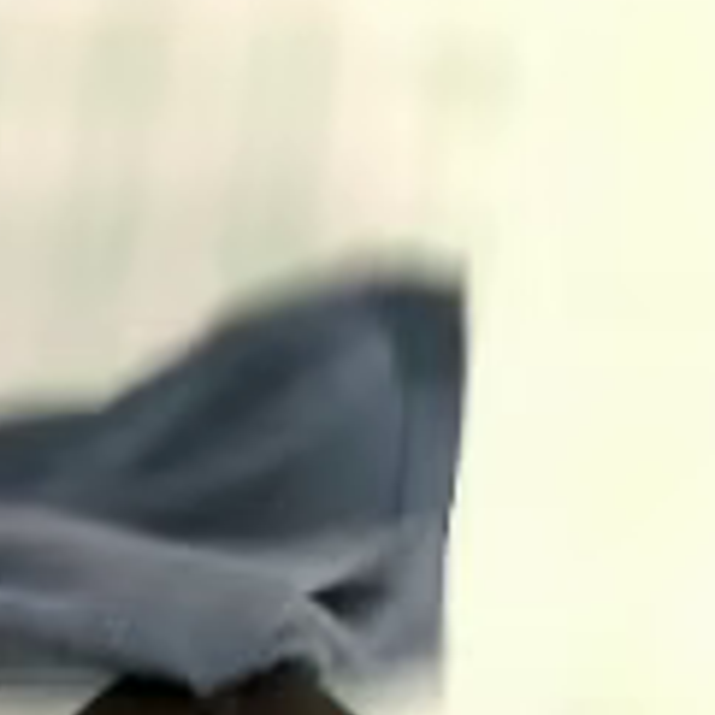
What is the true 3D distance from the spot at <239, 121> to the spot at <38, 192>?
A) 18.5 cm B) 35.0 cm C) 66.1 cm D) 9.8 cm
D

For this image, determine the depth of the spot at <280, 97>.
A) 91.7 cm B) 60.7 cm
B

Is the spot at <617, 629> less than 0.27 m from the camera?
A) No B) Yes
A

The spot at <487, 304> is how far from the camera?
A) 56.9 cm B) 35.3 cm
A

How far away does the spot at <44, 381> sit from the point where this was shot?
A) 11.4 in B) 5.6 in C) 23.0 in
C

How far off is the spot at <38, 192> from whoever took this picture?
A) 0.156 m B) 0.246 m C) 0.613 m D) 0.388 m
C

